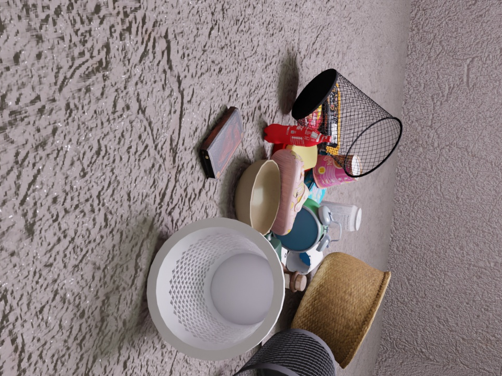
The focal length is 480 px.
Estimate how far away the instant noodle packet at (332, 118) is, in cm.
139.3
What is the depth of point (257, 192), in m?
0.915
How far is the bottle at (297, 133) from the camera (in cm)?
98.8
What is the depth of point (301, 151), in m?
1.106
